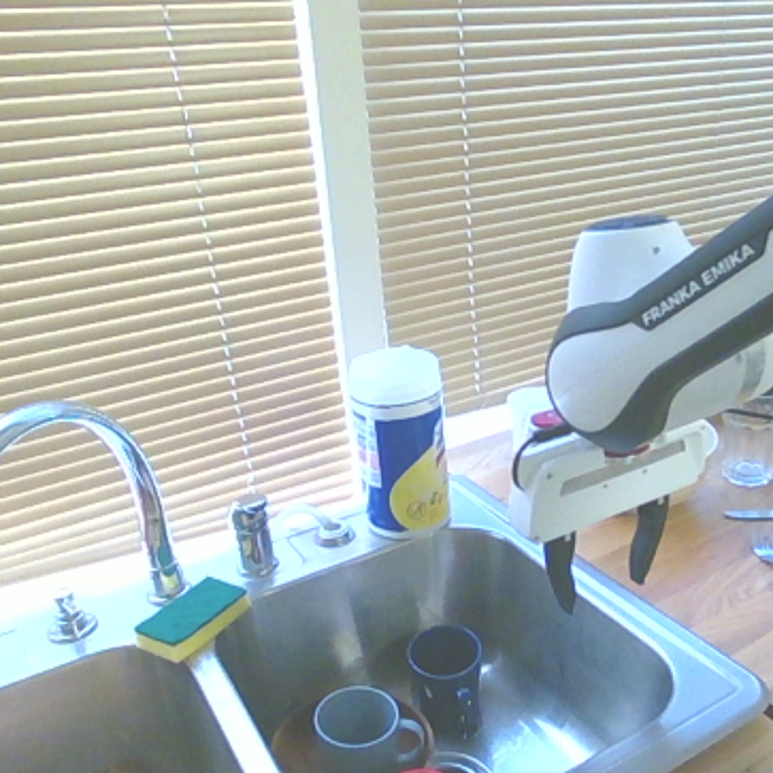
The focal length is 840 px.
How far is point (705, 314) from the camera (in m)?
0.475
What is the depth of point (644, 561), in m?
0.794
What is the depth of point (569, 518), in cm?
70.9
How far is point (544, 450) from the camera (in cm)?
68.7
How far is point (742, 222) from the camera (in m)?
0.452
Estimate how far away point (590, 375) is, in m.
0.538
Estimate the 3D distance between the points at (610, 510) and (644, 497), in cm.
3.9
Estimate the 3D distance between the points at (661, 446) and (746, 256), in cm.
31.5
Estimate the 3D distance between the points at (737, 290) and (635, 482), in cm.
30.7
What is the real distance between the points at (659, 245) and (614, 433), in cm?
16.2
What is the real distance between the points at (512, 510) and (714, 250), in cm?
31.1
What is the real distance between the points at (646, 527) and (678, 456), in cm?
7.5
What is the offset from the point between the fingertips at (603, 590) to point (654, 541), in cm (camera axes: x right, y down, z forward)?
4.7, -4.7, -0.4
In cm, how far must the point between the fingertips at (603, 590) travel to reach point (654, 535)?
7.1
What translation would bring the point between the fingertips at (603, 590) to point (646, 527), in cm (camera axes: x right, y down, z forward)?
3.7, -6.2, -1.4
